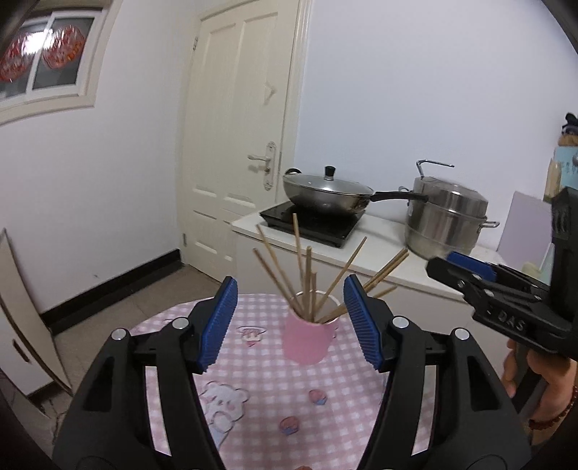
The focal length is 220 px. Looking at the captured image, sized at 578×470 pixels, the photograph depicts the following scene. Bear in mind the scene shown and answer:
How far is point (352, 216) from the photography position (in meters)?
0.768

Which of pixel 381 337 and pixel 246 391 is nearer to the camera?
pixel 381 337

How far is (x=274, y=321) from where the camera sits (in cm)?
41.6

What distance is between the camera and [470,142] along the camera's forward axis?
0.671 metres

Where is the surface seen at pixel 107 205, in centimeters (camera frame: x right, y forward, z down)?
(-118.8, 108.4, -11.5)

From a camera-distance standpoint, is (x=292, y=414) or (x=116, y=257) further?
(x=116, y=257)

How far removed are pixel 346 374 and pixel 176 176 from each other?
1.674 m

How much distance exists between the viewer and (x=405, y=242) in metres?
0.673

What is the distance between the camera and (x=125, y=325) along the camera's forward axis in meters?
0.988

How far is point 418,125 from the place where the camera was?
0.764 meters

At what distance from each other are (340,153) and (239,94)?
2.229 ft

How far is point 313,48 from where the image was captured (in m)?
0.850

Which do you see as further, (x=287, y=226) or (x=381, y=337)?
(x=287, y=226)

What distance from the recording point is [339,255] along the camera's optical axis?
0.581 metres

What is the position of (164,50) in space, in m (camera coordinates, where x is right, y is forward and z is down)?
(-0.896, 1.029, -1.226)

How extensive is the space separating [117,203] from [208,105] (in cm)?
88.1

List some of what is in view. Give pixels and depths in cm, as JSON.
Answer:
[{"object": "pink checked tablecloth", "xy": [260, 394], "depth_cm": 25.9}]

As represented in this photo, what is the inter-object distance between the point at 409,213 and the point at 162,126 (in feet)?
5.216
